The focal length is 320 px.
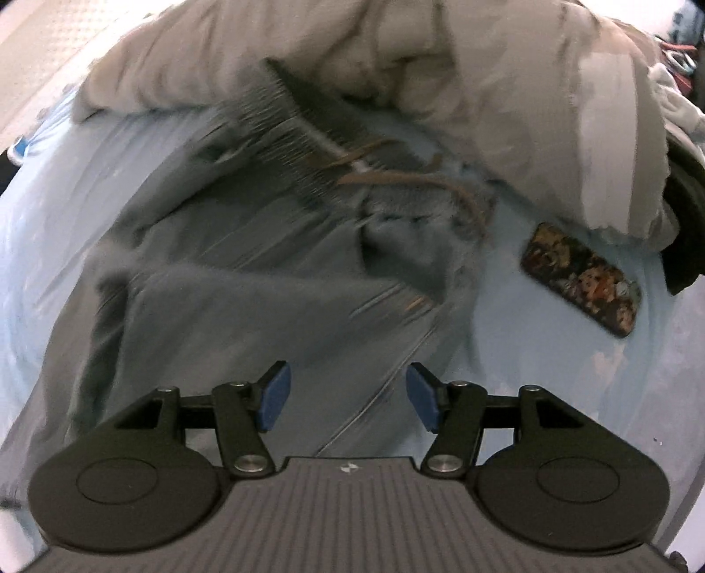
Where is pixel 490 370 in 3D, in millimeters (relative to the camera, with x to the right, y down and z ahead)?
(133, 76, 288)

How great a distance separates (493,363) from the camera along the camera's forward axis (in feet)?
0.950

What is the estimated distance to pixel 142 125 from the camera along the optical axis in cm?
52.3

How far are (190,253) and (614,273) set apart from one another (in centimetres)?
48.6

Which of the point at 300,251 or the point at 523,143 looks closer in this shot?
the point at 523,143

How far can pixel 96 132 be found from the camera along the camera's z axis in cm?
57.6

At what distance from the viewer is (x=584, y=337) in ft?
0.914

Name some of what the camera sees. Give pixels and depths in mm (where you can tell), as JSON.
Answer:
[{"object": "patterned case", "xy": [582, 282], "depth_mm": 290}, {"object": "grey duvet", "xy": [485, 88], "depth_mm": 253}, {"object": "sweatpants", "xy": [247, 273]}, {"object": "ribbed waistband", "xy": [304, 128], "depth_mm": 347}]

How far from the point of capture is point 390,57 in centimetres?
30.0

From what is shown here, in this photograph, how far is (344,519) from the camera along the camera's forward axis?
0.044 m

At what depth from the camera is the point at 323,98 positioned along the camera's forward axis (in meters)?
0.356

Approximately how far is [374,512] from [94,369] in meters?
0.383

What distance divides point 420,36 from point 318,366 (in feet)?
1.168

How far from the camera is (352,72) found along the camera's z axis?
0.328m

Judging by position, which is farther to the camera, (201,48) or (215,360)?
(201,48)

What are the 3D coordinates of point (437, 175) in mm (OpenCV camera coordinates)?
(92, -125, 329)

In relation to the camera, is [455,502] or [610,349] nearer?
[455,502]

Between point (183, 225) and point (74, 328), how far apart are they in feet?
0.760
